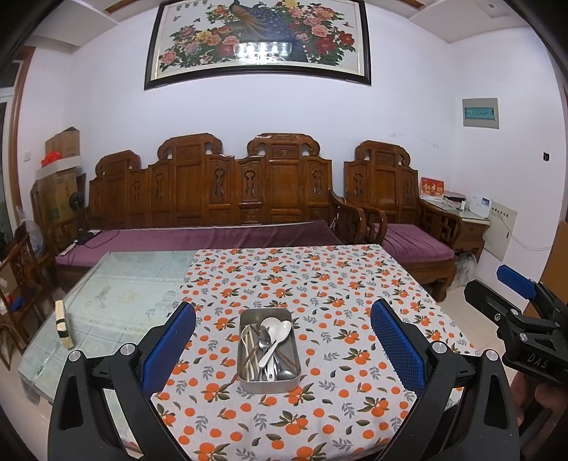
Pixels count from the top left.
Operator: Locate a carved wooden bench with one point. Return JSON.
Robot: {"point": [213, 192]}
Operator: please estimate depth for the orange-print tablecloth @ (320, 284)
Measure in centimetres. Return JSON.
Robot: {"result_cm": 70.7}
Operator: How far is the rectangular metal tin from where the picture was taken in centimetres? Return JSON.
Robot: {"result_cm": 33.8}
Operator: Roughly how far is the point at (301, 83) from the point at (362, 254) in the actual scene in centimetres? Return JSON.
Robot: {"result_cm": 131.3}
